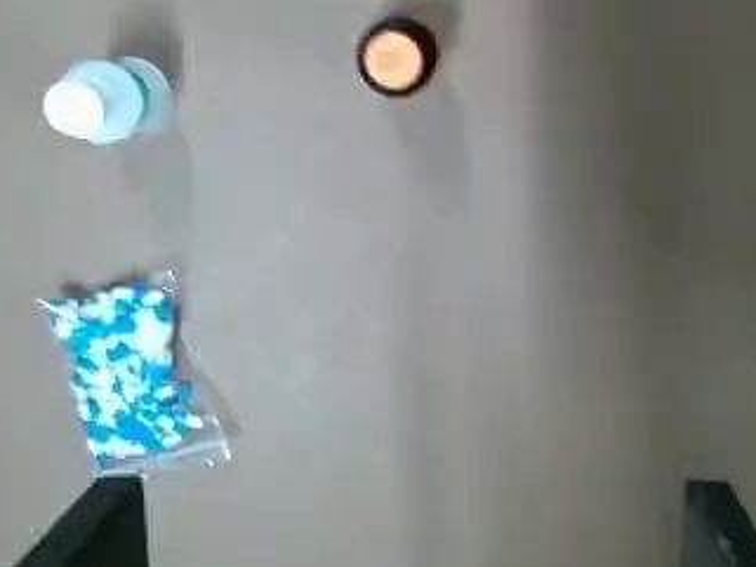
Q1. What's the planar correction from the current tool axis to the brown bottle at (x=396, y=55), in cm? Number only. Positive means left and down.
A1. [+3.5, -8.4]

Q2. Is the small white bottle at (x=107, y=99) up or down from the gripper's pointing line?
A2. up

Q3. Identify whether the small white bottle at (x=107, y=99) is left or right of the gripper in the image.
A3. left

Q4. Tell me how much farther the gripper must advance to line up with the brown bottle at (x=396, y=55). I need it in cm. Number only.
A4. 33.6

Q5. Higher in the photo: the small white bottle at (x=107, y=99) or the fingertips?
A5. the small white bottle at (x=107, y=99)

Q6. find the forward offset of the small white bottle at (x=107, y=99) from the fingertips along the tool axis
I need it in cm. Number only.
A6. 34.2

